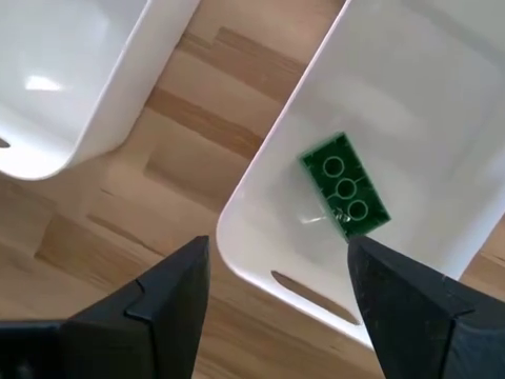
Teleop here, how wide is the green block so I can set the jaws? Use inches. Just the number.
=> 1.2
From end to end, how long is the green block? Use inches. Just the number.
=> 2.6
